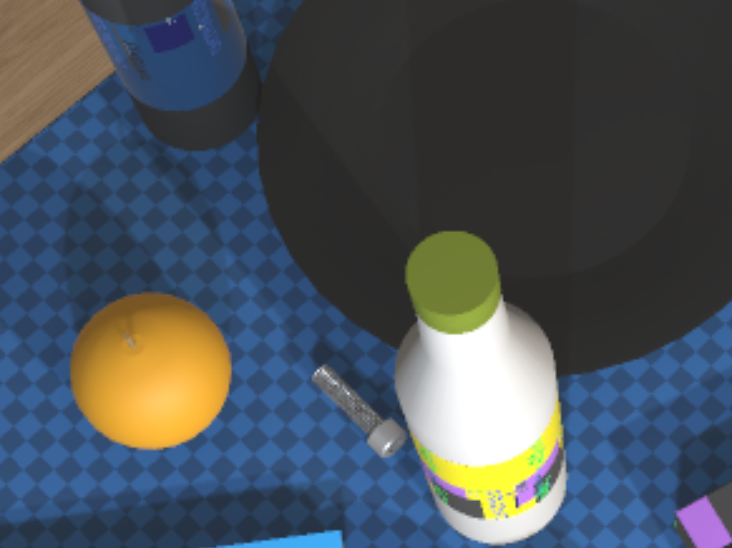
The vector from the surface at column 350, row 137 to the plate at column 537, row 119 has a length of 8.8 cm.
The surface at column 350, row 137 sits 87.4 cm from the camera.
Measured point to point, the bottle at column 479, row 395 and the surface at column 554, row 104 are 26.2 cm apart.
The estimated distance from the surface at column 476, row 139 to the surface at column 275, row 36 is 11.6 cm.
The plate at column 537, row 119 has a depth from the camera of 86.9 cm.
